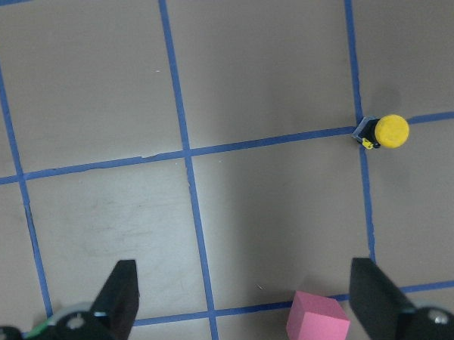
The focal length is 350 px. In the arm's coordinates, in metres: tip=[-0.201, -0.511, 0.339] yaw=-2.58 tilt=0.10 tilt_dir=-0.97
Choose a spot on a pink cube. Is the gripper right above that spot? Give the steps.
Pink cube: pixel (318, 323)
Going straight down, the gripper lands at: (233, 183)
Offset right in the image ≈ 0.106 m
Offset up in the image ≈ -0.174 m
Image right, in the arm's axes = (cos(yaw), sin(yaw)) = (cos(-2.58), sin(-2.58)) = (-0.846, -0.533)
Image up, in the arm's axes = (-sin(yaw), cos(yaw)) = (0.533, -0.846)
Move = offset right * image right + offset up * image up = 0.106 * (-0.846, -0.533) + (-0.174) * (0.533, -0.846) = (-0.182, 0.091) m
Goal = tip + move = (-0.201, -0.511) + (-0.182, 0.091) = (-0.383, -0.420) m
Length of the move = sqrt((-0.182)^2 + 0.091^2) = 0.203 m
Lined up (within 0.02 m)? 0.203 >= 0.02, so no
